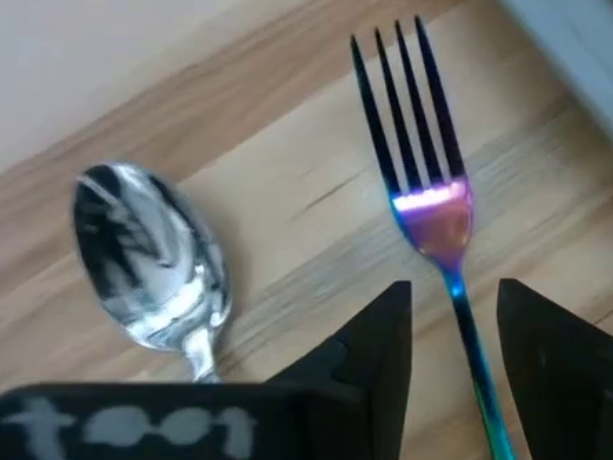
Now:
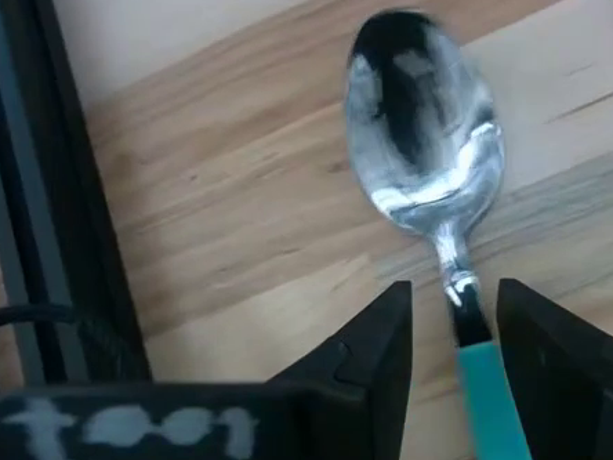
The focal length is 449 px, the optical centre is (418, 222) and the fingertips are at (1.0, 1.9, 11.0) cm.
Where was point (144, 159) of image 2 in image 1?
out of view
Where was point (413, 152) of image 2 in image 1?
[148, 282]
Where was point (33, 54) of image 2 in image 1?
out of view
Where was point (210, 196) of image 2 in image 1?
out of view
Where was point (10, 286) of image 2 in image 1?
out of view
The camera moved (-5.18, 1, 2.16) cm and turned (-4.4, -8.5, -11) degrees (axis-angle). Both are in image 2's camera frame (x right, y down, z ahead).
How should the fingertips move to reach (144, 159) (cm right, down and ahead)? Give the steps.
In image 1: out of view, so can't triangulate
Estimated depth ≈ 14.0 cm
Right of the camera ≈ -8.7 cm
Down from the camera ≈ -2.0 cm
From the fingertips = (right, down, depth) - fingertips = (-8.7, -2.0, 14.0) - (1.0, 1.9, 11.0) = (-9.7, -3.9, 3.0) cm
Between the fingers? no
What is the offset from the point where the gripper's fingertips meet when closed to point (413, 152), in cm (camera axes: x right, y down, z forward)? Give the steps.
In image 1: (148, 282)
Lens distortion: small
With the camera's turn undone = (148, 282) rotated by (4.4, 8.5, 11) degrees = (229, 202)
Disparity in x = 229 - 413 = -184 px
Pixels from centre = 229 - 418 = -189 px
Depth = (focal length × move right - pixels from centre × move ahead) / disparity = (449 × (-5.18) - (-189) × 2.16) / (-184) = (-2325.82 - (-408.24)) / (-184) = -1917.58 / (-184) = 10.4 cm
Right of the camera = (x - centre x) × depth / focal length = (413 - 418) × 10.4 / 449 = -0.1 cm
Down from the camera = (y - centre y) × depth / focal length = (152 - 222) × 10.4 / 449 = -1.6 cm
From the fingertips = (right, down, depth) - fingertips = (-0.1, -1.6, 10.4) - (1.0, 1.9, 11.0) = (-1.1, -3.5, -0.6) cm
Between the fingers? no
